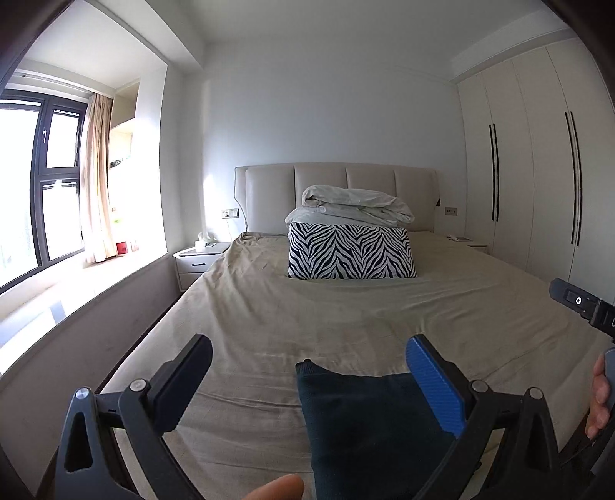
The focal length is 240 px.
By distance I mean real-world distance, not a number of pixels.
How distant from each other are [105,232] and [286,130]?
6.477ft

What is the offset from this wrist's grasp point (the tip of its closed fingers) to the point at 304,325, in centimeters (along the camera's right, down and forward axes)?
(-0.9, 13.3, 53.6)

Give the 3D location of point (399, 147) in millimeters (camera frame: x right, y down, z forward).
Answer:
(877, -1138, 1947)

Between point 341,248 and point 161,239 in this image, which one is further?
point 161,239

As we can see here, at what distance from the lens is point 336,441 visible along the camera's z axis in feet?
0.880

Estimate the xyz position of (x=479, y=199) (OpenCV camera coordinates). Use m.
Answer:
(1.798, -0.703, 1.943)

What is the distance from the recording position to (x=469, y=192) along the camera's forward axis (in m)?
2.068

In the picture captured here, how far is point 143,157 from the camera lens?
1.539 meters

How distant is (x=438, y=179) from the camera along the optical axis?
6.767 feet

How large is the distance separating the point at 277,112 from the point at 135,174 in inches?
54.95

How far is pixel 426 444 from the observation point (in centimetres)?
24.4

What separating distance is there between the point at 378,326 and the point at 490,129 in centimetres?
235.7

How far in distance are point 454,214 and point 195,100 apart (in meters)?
2.953

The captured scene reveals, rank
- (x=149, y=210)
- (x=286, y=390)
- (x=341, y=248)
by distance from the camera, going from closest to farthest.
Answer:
(x=286, y=390) → (x=341, y=248) → (x=149, y=210)

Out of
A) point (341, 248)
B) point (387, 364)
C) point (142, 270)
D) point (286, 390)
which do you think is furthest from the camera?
point (142, 270)

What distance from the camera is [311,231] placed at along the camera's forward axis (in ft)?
3.570

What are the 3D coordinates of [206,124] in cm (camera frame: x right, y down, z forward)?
(-96.7, -134.9, 181.0)

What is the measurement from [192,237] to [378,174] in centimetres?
185.3

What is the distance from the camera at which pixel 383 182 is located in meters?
1.936

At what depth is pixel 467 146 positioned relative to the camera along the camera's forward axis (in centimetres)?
192.9

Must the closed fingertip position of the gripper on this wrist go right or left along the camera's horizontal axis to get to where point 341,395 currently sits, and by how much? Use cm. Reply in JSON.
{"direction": "right", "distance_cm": 5.8}

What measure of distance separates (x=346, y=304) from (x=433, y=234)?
5.103ft

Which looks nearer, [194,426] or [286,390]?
[194,426]

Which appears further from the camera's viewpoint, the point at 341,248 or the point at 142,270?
the point at 142,270

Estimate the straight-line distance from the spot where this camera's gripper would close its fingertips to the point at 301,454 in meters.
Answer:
0.296

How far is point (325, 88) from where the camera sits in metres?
1.750

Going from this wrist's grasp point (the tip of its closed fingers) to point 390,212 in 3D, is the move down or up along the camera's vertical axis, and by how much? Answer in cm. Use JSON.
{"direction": "up", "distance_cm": 32.5}
